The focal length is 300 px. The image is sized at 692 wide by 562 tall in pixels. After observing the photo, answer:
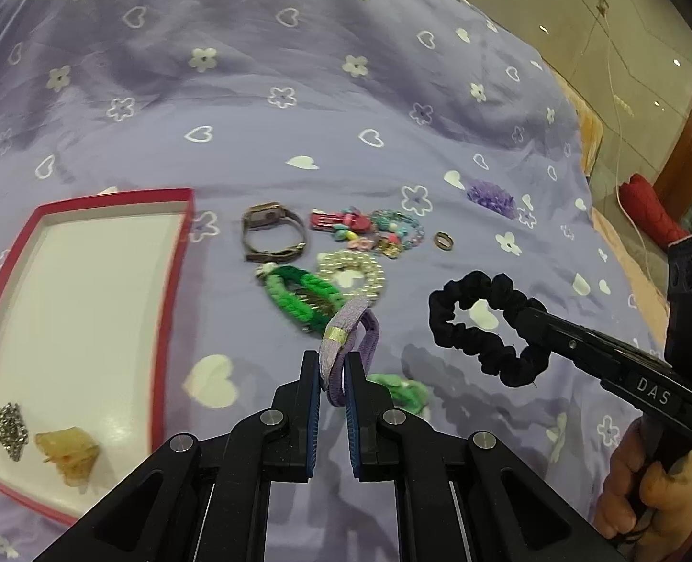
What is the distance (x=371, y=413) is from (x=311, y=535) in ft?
0.38

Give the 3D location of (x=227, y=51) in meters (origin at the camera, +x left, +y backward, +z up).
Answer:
(0.170, -0.317, 0.345)

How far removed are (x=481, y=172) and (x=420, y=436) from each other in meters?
0.53

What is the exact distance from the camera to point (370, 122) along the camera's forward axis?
0.42 meters

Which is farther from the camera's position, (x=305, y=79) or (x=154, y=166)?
(x=305, y=79)

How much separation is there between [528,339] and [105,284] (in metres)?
0.32

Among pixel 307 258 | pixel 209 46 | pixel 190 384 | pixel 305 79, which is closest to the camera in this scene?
pixel 190 384

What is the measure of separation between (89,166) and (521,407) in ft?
1.75

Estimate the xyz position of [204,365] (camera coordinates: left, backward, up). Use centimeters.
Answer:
(9.5, -17.7, -5.7)

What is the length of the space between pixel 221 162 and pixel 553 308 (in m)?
0.44

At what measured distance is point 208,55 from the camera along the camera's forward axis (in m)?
0.30

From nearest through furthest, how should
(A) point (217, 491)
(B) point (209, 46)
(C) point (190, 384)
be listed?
(A) point (217, 491)
(C) point (190, 384)
(B) point (209, 46)

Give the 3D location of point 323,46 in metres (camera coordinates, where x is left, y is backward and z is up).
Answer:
(0.030, -0.369, 0.383)

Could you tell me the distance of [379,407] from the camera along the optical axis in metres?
0.09

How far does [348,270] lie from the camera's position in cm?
26.0

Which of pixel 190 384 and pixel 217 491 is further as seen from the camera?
pixel 190 384

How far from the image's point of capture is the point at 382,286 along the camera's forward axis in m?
0.25

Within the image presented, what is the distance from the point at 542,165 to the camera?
54.5 cm

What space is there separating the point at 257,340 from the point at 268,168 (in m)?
0.20

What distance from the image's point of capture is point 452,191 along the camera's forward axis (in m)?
0.41

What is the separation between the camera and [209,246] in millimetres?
245

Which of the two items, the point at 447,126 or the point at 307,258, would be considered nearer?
the point at 307,258

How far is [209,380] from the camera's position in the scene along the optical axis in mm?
172
